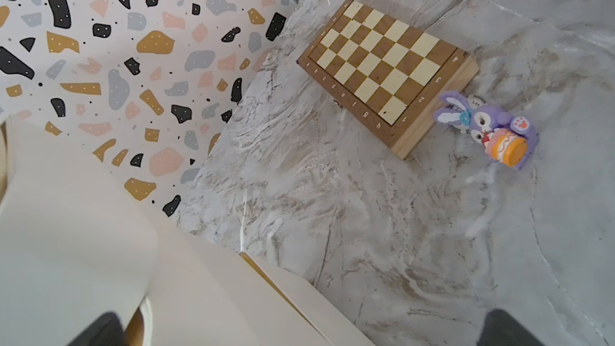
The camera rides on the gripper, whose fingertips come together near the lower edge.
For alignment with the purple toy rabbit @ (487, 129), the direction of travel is right.
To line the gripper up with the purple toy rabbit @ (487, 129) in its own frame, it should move 15.8 centimetres right and 6.5 centimetres down.
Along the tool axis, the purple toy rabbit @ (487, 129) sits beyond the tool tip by 22.6 centimetres.
